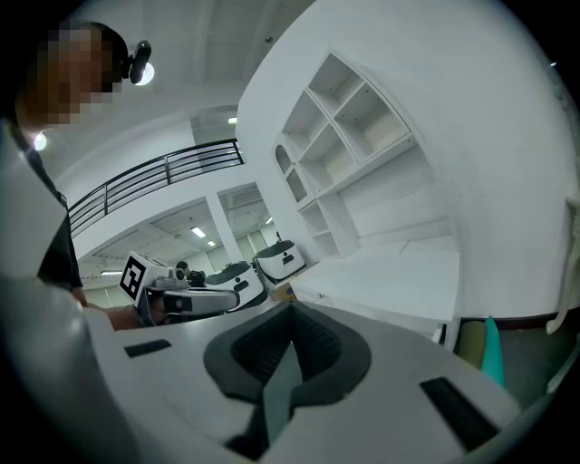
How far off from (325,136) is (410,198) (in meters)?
0.641

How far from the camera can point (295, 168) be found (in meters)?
1.001

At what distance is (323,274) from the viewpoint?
0.911 meters

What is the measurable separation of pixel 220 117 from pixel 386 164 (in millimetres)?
4407

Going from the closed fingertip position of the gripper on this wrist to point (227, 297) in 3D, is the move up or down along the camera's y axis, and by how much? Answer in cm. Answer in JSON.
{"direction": "down", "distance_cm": 3.8}

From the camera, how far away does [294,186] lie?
44.53 inches

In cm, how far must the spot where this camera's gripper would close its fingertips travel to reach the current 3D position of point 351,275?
72.0

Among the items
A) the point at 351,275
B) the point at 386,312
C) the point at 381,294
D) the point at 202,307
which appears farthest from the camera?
the point at 351,275

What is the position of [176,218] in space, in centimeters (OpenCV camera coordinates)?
(-268.5, -31.1, 263.6)

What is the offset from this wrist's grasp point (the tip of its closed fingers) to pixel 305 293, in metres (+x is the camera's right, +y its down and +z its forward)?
(0.104, 0.353, 0.754)

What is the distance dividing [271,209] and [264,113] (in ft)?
4.892

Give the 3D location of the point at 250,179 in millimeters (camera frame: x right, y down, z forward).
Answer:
(-810, -1042, 2564)

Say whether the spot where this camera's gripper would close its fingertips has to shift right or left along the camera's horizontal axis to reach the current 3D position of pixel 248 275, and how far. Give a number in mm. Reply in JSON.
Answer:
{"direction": "left", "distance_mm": 442}

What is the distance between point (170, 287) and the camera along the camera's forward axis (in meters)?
0.169

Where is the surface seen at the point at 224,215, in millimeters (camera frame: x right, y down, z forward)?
(-1171, -296, 2242)

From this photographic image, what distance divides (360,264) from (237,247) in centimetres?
197.4

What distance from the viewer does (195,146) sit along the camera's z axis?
231.0cm

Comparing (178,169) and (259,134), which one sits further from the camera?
(178,169)

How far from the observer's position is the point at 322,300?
682mm

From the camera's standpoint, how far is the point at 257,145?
6.312ft

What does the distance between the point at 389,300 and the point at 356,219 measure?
2.408ft

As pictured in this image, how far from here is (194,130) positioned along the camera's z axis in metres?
2.846

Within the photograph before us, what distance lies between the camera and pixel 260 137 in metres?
1.756

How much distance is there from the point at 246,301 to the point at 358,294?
112.7cm

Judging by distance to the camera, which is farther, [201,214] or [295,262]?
[201,214]

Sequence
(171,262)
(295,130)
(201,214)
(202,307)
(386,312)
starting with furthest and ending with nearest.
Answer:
(171,262) → (201,214) → (295,130) → (386,312) → (202,307)
